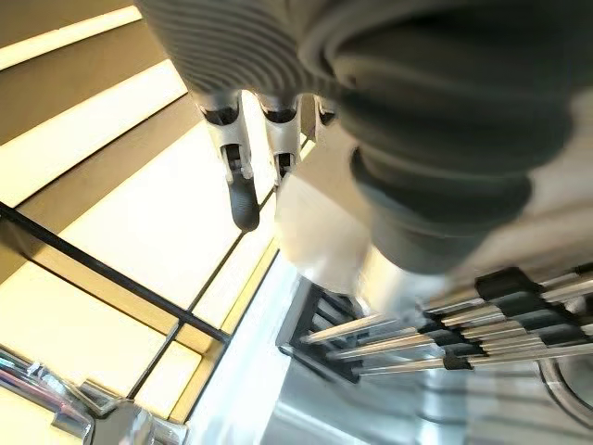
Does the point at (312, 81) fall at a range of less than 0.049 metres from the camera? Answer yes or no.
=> no
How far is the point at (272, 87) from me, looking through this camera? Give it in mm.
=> 84 millimetres
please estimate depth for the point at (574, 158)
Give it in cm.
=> 8.4 centimetres
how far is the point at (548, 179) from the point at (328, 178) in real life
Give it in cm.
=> 6.9 centimetres
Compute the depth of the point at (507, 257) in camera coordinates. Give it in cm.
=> 10.2 centimetres
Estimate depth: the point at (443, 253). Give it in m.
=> 0.071 metres
